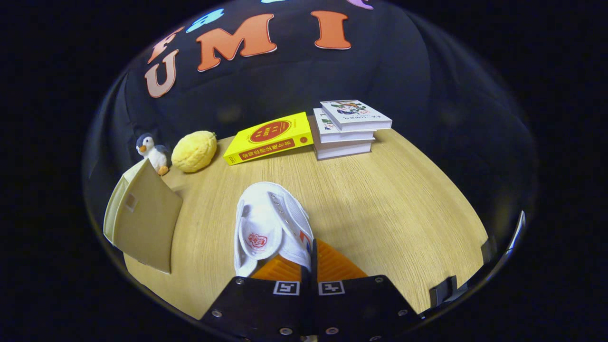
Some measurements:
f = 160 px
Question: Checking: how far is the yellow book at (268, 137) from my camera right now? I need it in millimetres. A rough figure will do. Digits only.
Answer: 414

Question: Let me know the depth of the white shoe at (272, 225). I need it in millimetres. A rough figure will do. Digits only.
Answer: 129

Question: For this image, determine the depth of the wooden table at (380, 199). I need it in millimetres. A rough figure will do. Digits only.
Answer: 277

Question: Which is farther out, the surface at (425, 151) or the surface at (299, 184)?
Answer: surface at (425, 151)

